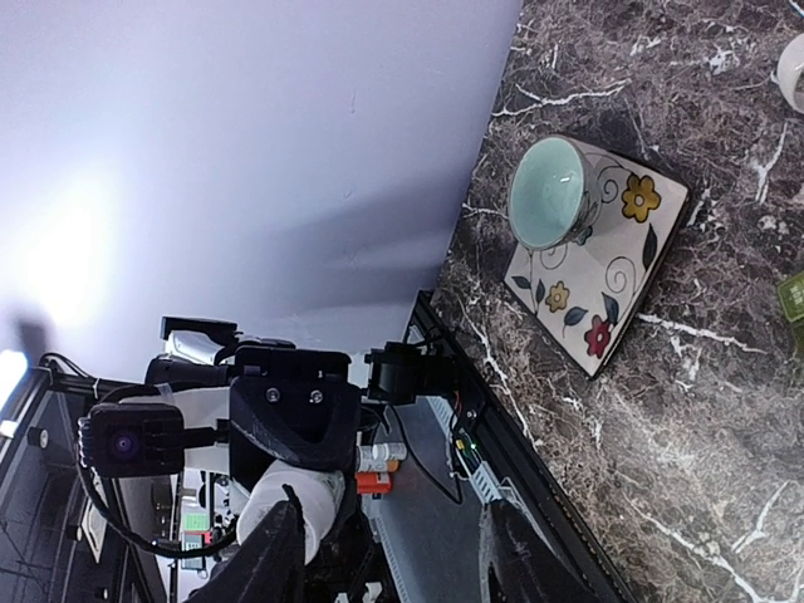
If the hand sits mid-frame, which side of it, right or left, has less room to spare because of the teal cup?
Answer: Right
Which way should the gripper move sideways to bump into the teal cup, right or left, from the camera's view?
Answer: Right
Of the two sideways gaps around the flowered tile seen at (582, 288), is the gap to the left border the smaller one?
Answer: No
